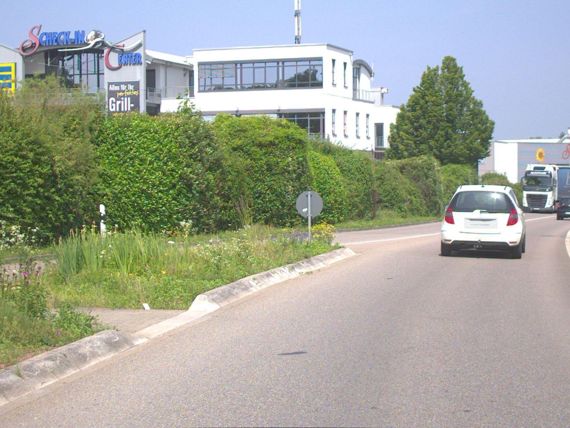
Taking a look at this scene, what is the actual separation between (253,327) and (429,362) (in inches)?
111

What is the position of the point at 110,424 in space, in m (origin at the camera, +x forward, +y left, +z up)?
(8.04, 1.15, -1.38)

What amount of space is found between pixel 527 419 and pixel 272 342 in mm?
4139

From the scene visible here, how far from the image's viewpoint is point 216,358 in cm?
1092

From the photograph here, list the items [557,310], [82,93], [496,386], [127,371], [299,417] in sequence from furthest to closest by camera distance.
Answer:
[82,93]
[557,310]
[127,371]
[496,386]
[299,417]

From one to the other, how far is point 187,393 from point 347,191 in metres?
39.4

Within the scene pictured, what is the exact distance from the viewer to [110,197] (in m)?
31.5

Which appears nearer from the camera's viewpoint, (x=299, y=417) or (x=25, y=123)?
(x=299, y=417)

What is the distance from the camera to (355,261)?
76.5ft

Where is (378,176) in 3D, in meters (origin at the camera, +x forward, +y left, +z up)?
(53.51, -4.08, 1.64)

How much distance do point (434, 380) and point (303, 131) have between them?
109 ft

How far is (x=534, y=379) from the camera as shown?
9693mm

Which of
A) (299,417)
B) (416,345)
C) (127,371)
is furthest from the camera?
(416,345)

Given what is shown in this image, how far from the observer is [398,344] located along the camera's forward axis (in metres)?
11.7

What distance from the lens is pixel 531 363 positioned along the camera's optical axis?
1056 cm

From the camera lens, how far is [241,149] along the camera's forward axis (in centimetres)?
4159

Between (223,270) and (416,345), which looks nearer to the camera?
(416,345)

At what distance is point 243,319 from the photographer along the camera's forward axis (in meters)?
13.7

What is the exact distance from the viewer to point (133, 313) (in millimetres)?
14479

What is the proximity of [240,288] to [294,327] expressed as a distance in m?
3.52

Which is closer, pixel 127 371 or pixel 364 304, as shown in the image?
pixel 127 371

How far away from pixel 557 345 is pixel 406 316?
285 cm

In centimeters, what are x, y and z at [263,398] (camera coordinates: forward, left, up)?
(890, 16, -133)
